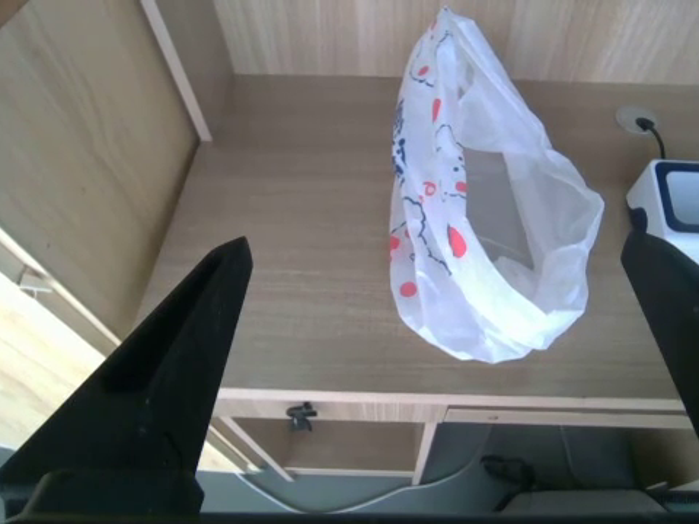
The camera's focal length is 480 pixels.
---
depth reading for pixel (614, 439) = 107.7 centimeters
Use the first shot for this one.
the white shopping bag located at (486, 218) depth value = 54.6 centimeters
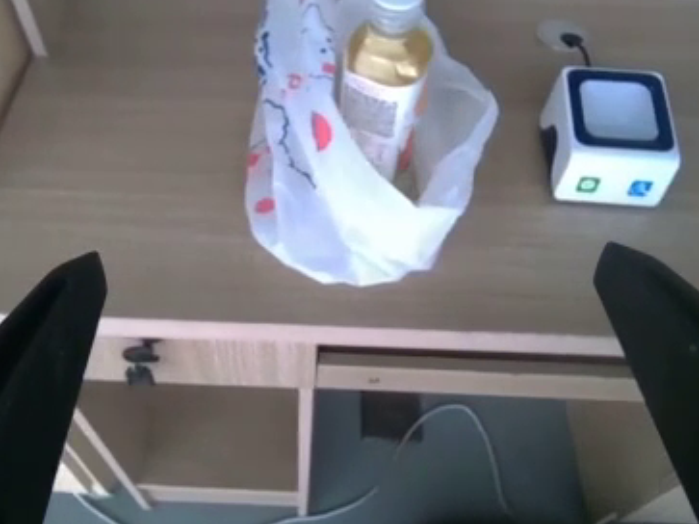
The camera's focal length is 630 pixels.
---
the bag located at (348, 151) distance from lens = 46.0 centimeters
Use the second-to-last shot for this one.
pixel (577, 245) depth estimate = 41.9 centimeters
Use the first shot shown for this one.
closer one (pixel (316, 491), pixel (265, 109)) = pixel (265, 109)
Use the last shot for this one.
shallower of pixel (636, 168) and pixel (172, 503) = pixel (636, 168)
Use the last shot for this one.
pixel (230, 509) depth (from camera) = 109.3 centimeters
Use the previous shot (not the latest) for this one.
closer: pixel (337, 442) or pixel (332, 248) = pixel (332, 248)
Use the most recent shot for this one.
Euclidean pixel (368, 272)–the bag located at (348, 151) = 9.7 centimeters
